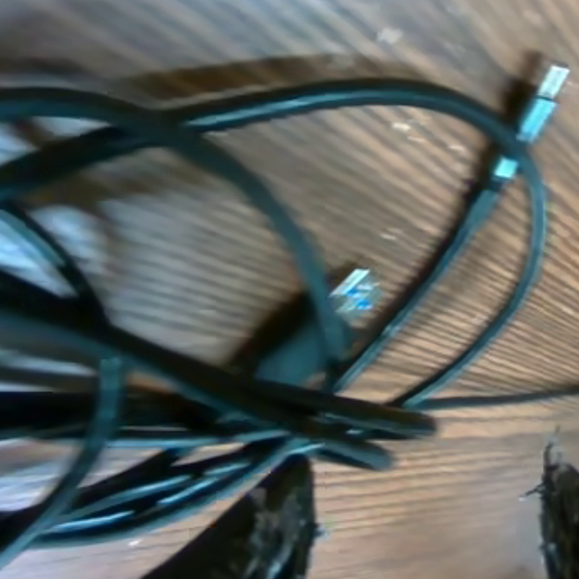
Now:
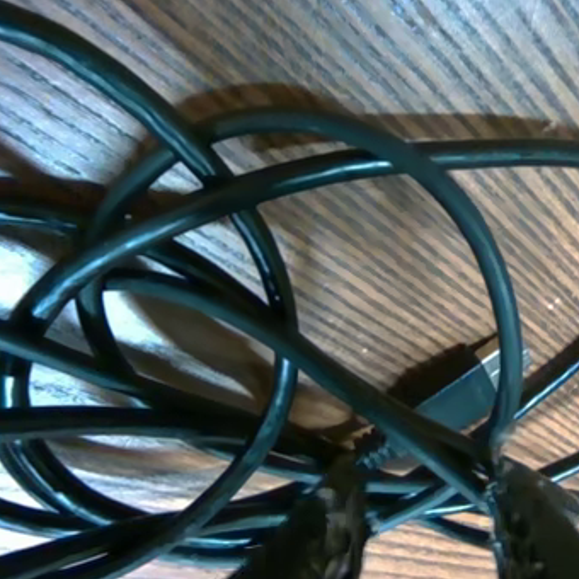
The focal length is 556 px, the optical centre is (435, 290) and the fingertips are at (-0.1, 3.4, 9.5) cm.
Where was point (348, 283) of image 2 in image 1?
[168, 252]
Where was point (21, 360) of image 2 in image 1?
out of view
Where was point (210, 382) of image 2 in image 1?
[45, 371]
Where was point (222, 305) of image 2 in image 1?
[17, 314]
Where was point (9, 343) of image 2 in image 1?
out of view
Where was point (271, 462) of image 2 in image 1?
[130, 435]
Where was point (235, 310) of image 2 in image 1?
[33, 317]
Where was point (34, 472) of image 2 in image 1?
out of view
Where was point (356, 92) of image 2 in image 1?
[106, 56]
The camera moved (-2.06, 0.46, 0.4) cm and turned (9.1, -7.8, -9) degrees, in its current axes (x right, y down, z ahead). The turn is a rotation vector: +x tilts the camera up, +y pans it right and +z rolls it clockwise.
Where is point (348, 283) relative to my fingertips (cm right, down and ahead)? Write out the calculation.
Same point in image 1: (168, 252)
Lens distortion: small
Corrected for the turn = (168, 252) rotated by (-9.1, 7.8, 9) degrees = (258, 307)
Disparity in x = 258 - 348 = -90 px
Pixels from centre = 258 - 435 = -177 px
Depth = (focal length * move right - pixels from centre * move ahead) / disparity = (556 * (-2.06) - (-177) * 0.4) / (-90) = (-1145.36 - (-70.8)) / (-90) = -1074.56 / (-90) = 11.9 cm
Right of the camera = (x - centre x) * depth / focal length = (348 - 435) * 11.9 / 556 = -1.9 cm
Down from the camera = (y - centre y) * depth / focal length = (283 - 290) * 11.9 / 556 = -0.1 cm
Offset = (right, down, depth) - fingertips = (-1.9, -0.1, 11.9) - (-0.1, 3.4, 9.5) = (-1.8, -3.5, 2.4) cm
Between the fingers? no
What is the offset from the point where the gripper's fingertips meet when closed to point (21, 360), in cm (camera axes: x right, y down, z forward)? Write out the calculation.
Same point in image 1: out of view, so can't triangulate
Depth by eye ~ 9.8 cm
Right of the camera = (x - centre x) * depth / focal length = (21 - 435) * 9.8 / 556 = -7.3 cm
Down from the camera = (y - centre y) * depth / focal length = (360 - 290) * 9.8 / 556 = 1.2 cm
Offset = (right, down, depth) - fingertips = (-7.3, 1.2, 9.8) - (-0.1, 3.4, 9.5) = (-7.2, -2.2, 0.3) cm
Between the fingers? no
